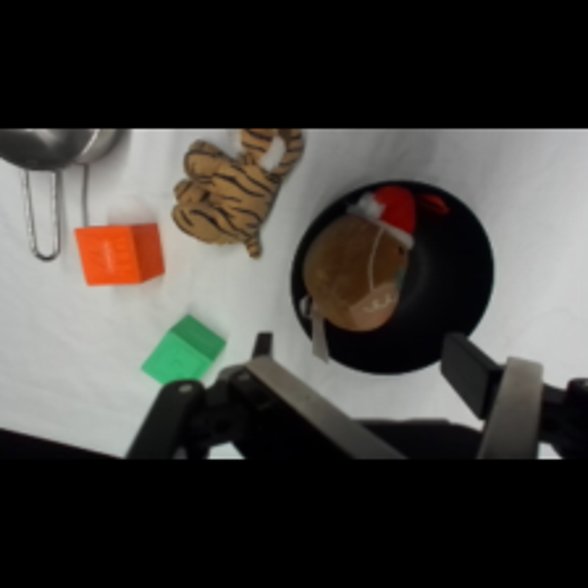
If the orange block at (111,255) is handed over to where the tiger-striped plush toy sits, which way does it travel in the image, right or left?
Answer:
Right.
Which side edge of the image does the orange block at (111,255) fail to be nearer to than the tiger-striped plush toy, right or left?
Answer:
Right.
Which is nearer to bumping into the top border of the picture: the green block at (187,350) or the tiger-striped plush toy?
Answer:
The tiger-striped plush toy.
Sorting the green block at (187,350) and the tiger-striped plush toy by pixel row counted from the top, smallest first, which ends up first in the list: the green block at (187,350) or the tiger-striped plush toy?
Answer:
The tiger-striped plush toy.
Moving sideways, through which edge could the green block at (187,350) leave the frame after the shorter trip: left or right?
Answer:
Left.
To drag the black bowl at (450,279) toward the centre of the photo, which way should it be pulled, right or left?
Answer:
Left.
